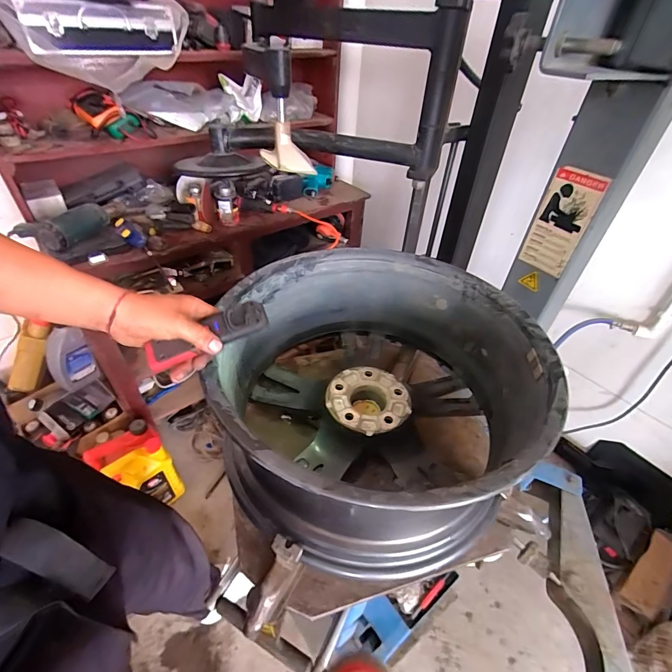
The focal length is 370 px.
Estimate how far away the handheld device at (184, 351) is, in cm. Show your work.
Edge pixels: (147, 362), (264, 309)
True span ≈ 16.2 cm
Span in the image = √((264 − 147)² + (362 − 309)²) = 128 px
Distance from the camera = focal length × true span ÷ span in the image = 370 × 16.2 ÷ 128 = 46.8 cm
